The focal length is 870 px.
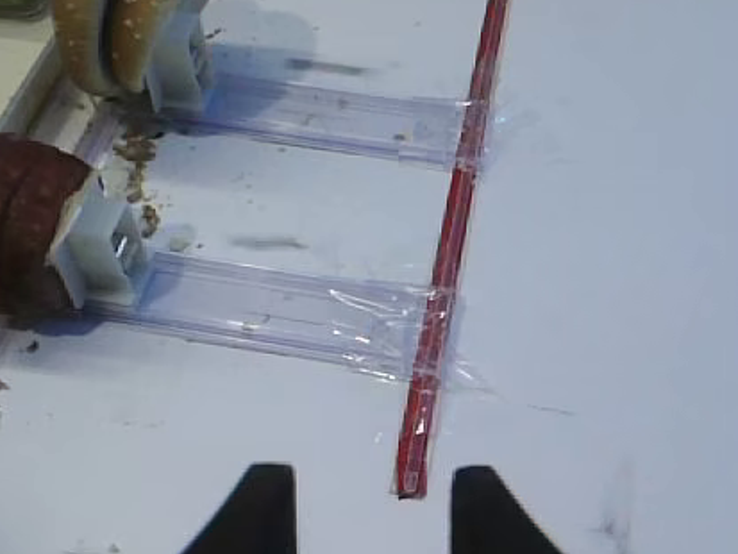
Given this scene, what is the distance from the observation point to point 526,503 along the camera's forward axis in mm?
295

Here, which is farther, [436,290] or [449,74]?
[449,74]

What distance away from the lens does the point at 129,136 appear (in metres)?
0.398

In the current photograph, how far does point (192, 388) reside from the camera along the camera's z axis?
0.322 meters

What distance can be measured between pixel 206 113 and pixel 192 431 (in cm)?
16.3

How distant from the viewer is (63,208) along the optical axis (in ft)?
1.000

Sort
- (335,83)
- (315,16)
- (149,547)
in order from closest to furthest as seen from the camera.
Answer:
(149,547)
(335,83)
(315,16)

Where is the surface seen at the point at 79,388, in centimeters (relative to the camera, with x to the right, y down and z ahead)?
(-10.7, 4.1, 32.3)

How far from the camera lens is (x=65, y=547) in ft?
0.945

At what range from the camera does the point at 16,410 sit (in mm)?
318

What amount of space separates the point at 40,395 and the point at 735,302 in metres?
0.267

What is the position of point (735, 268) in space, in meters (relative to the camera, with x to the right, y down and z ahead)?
(0.147, -0.003, 0.352)

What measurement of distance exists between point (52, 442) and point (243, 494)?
228mm

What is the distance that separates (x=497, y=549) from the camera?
0.092 m

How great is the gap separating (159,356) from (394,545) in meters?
0.114

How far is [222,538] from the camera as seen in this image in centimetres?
9.5

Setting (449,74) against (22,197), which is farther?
(449,74)

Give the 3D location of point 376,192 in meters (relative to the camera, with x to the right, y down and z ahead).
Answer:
(0.003, -0.037, 0.378)

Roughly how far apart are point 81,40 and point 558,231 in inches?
8.04

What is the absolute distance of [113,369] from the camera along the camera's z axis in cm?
32.7

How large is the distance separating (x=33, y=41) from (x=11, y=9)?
23mm

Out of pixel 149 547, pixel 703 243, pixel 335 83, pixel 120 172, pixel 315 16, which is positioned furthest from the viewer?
pixel 315 16

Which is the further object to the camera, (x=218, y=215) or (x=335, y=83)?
(x=335, y=83)
